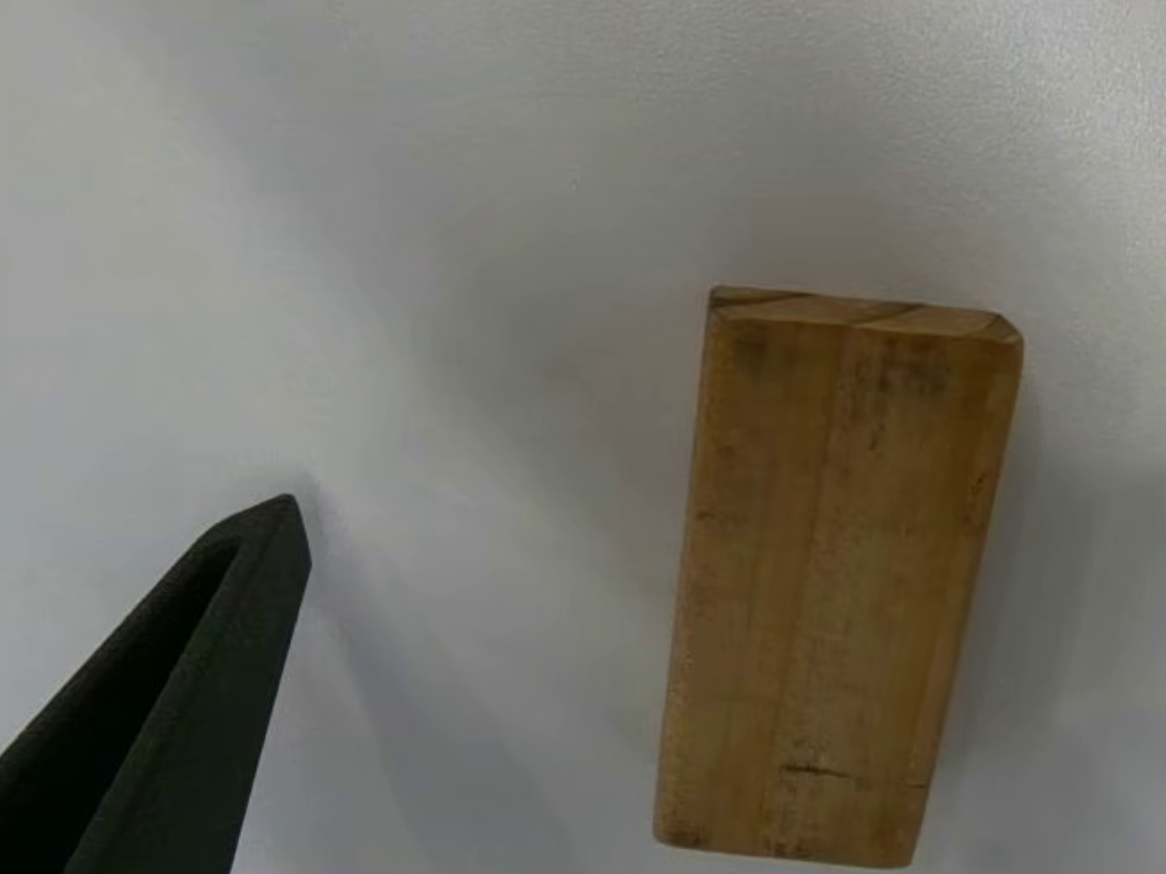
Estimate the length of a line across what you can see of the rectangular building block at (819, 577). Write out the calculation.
Actual span: about 2.9 cm
Opposite edges: (680, 563), (974, 594)
Span in the image = sqrt((974 - 680)^2 + (594 - 563)^2) = 296 px
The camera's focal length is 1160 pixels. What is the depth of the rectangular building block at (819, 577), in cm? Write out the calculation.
Distance = focal length * actual span / span in the image = 1160 * 2.9 / 296 = 11.4 cm
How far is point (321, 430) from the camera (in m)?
0.12
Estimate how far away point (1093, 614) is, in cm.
13.1
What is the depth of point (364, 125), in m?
0.11
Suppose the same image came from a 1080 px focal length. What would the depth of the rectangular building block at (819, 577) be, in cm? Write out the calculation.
Distance = focal length * actual span / span in the image = 1080 * 2.9 / 296 = 10.6 cm
